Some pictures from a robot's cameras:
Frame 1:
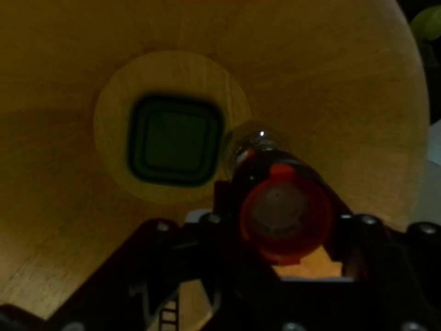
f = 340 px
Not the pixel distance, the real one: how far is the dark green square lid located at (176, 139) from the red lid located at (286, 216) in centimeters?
19.9
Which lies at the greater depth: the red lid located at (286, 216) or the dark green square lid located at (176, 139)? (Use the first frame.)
dark green square lid
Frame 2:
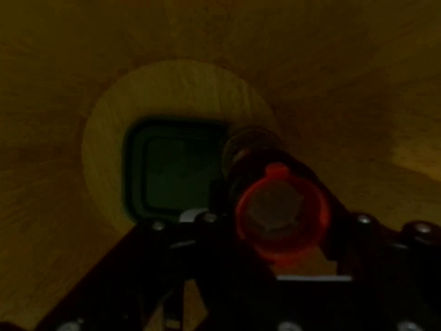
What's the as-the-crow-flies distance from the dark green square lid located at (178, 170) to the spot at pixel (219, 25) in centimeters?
10.7
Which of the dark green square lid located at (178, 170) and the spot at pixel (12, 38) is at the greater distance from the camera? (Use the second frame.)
dark green square lid located at (178, 170)
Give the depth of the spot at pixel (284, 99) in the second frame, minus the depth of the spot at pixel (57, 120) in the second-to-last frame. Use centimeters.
-4.1
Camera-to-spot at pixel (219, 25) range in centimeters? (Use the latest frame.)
19.5
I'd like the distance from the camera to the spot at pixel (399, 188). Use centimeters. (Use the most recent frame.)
17.2
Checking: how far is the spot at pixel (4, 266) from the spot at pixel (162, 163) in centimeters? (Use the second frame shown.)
12.0
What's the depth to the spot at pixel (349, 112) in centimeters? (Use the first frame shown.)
24.6
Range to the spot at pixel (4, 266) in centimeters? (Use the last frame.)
19.9
